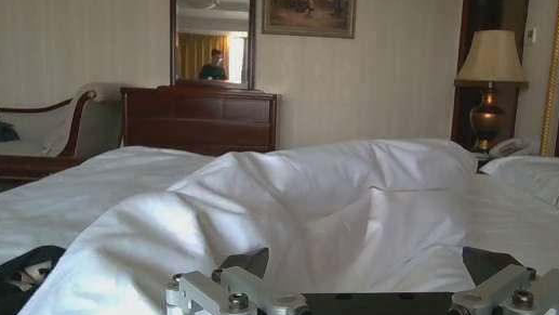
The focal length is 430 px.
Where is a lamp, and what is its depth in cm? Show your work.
Location: (491, 61)
Edges: (479, 31), (501, 127)
Apparent size = sqrt((501 - 479)^2 + (127 - 31)^2) = 98 px
Physical size: about 57.3 cm
Distance = focal length * physical size / apparent size = 430 * 57.3 / 98 = 251.4 cm
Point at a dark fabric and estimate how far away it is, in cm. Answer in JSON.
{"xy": [11, 298], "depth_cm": 46.4}
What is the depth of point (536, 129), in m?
2.391
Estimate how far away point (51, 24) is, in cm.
343.2
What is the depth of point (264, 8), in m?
3.544
